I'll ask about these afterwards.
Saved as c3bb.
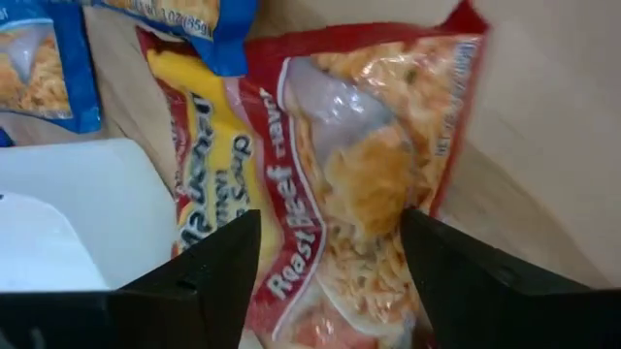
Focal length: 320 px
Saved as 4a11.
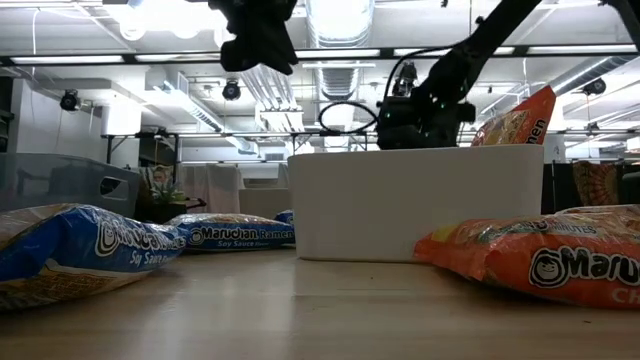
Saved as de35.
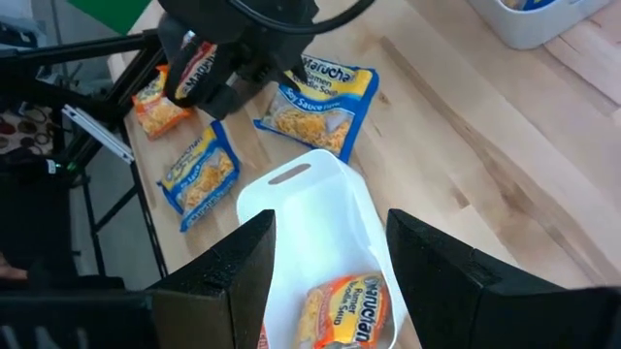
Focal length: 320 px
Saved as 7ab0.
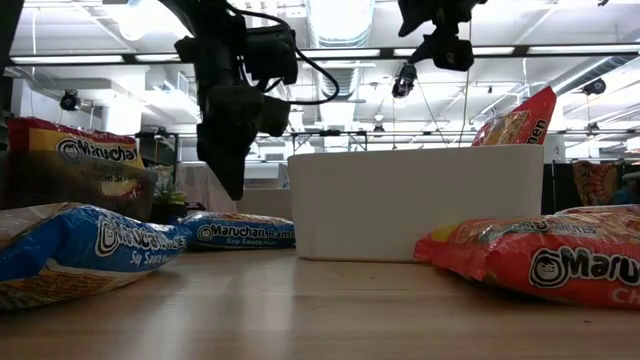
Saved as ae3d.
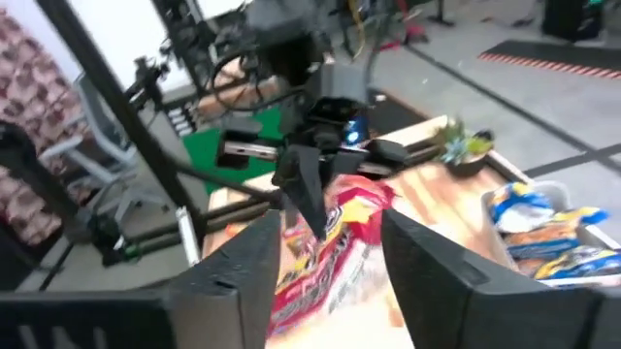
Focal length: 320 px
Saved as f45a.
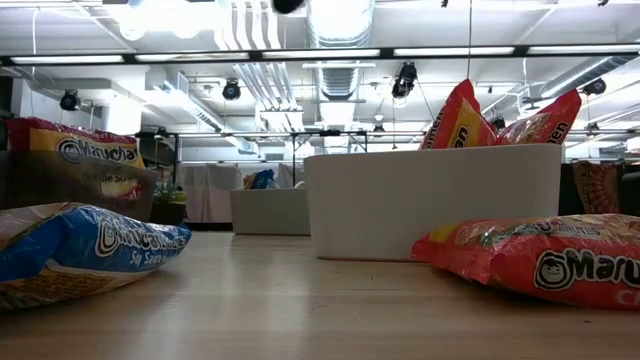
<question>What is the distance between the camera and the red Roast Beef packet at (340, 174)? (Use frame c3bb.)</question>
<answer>It's about 101 mm away.</answer>
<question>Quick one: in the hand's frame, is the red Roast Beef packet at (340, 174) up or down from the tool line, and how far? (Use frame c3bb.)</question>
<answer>The red Roast Beef packet at (340, 174) is 20 mm up.</answer>
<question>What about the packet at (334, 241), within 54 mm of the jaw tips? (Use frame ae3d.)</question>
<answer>no</answer>
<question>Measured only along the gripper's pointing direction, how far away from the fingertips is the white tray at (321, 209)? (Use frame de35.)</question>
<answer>Around 259 mm forward.</answer>
